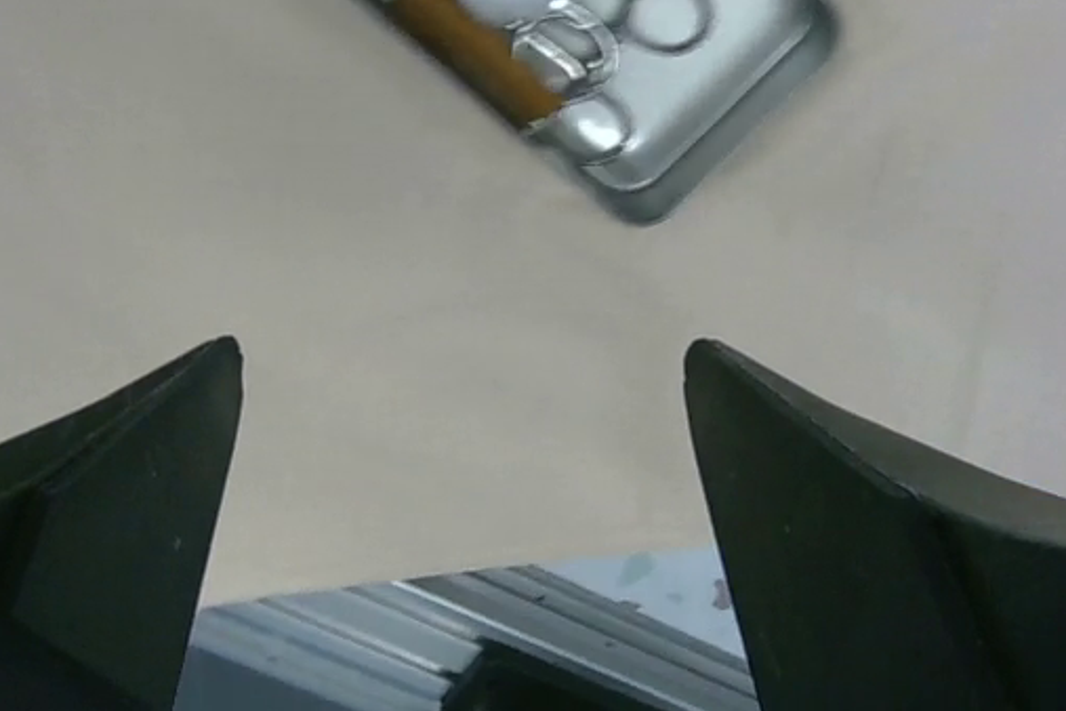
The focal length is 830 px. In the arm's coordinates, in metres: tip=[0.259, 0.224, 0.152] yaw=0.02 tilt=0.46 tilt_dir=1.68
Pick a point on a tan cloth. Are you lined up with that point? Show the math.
Tan cloth: pixel (95, 127)
Going straight down, the gripper lands at: (484, 142)
Offset right in the picture ≈ -0.134 m
Offset up in the picture ≈ 0.003 m
Picture right, in the arm's axes = (cos(yaw), sin(yaw)) = (cos(0.02), sin(0.02)) = (1.000, 0.020)
Picture up, in the arm's axes = (-sin(yaw), cos(yaw)) = (-0.020, 1.000)
Move = offset right * picture right + offset up * picture up = -0.134 * (1.000, 0.020) + 0.003 * (-0.020, 1.000) = (-0.134, 0.000) m
New position = tip + move = (0.259, 0.224) + (-0.134, 0.000) = (0.125, 0.224) m
Distance to move = sqrt((-0.134)^2 + 0.000^2) = 0.134 m
Lined up (within 0.02 m)? 0.134 >= 0.02, so no
